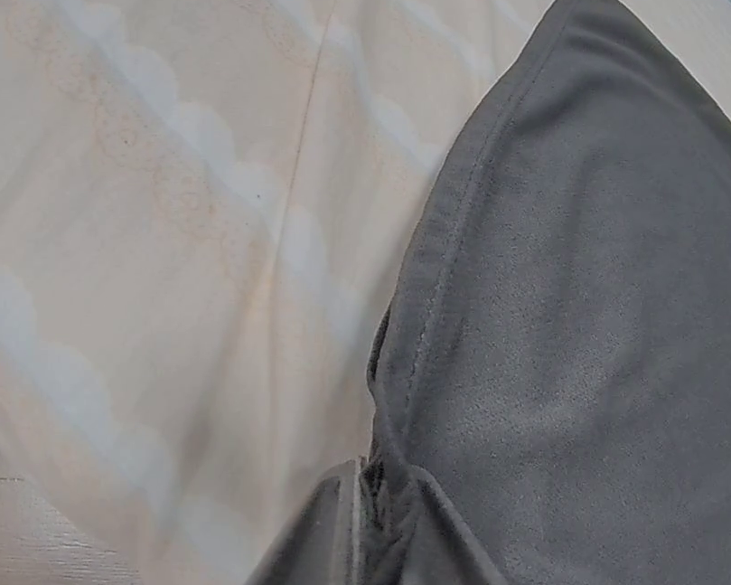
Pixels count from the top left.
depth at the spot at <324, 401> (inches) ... 5.0
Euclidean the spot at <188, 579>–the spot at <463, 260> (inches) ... 4.9
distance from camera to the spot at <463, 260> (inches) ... 5.7
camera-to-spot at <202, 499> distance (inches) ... 4.4
